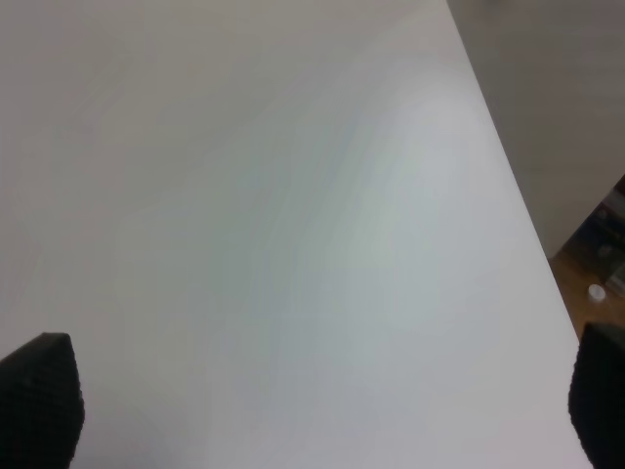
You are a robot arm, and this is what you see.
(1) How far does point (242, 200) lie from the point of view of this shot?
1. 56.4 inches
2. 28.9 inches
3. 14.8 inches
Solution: 3
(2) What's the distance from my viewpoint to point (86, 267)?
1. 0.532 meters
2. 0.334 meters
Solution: 2
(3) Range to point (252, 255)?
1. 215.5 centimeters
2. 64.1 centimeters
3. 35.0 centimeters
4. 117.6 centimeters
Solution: 3
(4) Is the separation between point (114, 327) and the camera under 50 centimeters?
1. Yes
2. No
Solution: 1
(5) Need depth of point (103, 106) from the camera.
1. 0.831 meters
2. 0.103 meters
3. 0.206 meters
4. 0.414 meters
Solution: 4
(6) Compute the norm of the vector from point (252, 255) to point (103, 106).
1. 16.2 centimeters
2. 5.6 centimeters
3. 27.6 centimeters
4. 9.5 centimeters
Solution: 1
